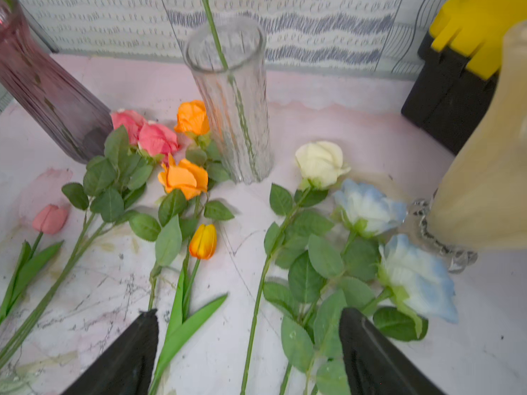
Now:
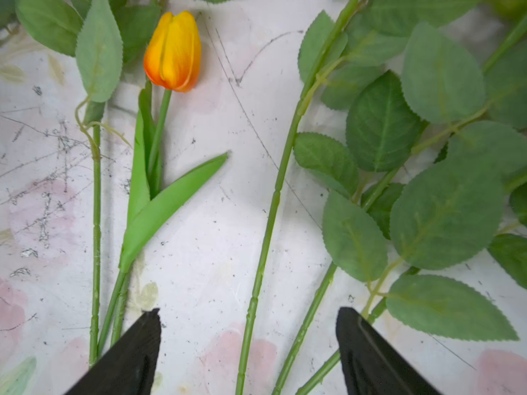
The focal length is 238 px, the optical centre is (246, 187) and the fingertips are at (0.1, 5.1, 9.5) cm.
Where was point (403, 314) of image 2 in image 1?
[326, 392]
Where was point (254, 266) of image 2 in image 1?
[242, 369]
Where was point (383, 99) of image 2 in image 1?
[304, 264]
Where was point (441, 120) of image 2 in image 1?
[328, 276]
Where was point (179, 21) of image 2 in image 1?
[208, 228]
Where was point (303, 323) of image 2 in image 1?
out of view
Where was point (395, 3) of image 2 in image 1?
[303, 222]
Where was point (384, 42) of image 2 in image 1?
[300, 239]
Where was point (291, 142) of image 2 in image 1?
[261, 287]
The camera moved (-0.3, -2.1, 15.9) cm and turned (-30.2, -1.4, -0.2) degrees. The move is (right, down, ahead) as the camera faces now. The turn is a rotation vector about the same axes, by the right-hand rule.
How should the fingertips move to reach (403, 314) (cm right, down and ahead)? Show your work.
Match in image 1: (326, 392)
Lens distortion: small
With the camera's turn undone = (326, 392) rotated by (30.2, 1.4, 0.2) degrees = (313, 232)
Disparity in x = 313 - 403 = -90 px
Pixels from centre = 313 - 246 = 67 px
Depth = (focal length * move right - pixels from centre * move ahead) / disparity = (238 * (-0.3) - 67 * 15.9) / (-90) = (-71.4 - 1065.3) / (-90) = -1136.7 / (-90) = 12.6 cm
Right of the camera ~ 8.3 cm
Down from the camera ~ 6.3 cm
From the fingertips = (right, down, depth) - fingertips = (8.3, 6.3, 12.6) - (0.1, 5.1, 9.5) = (8.2, 1.2, 3.1) cm
If I closed now, would that point be between the fingertips? no
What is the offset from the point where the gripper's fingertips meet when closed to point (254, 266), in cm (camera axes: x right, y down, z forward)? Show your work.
Match in image 1: (242, 369)
Lens distortion: small, but non-square pixels can throw off triangulation
Depth by eye ~ 17.5 cm
Right of the camera ~ 0.6 cm
Down from the camera ~ 5.4 cm
From the fingertips = (right, down, depth) - fingertips = (0.6, 5.4, 17.5) - (0.1, 5.1, 9.5) = (0.5, 0.3, 8.0) cm
If I closed now, would that point be between the fingertips? no
